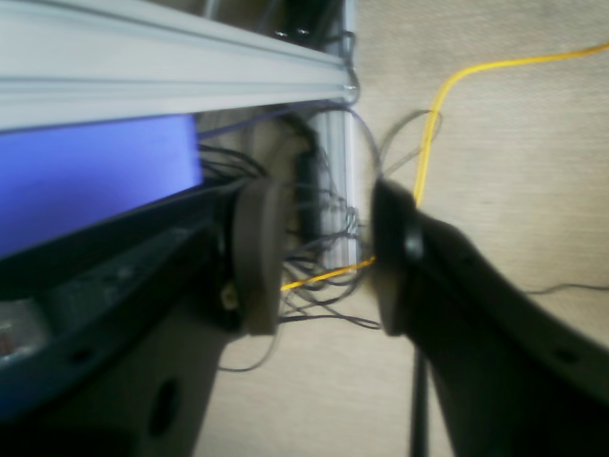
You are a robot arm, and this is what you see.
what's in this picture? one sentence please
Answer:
a blurry dark gripper in front of a pale surface with a yellow cable, a tangle of thin dark wires, some silvery metal rails and a flat blue panel on the left.
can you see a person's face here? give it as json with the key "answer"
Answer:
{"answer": "no"}
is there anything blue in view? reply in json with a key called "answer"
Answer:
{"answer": "yes"}
how far the spot at pixel (344, 120) from the grey rail at (98, 43)
Give it in millimetres.
Answer:
around 456 millimetres
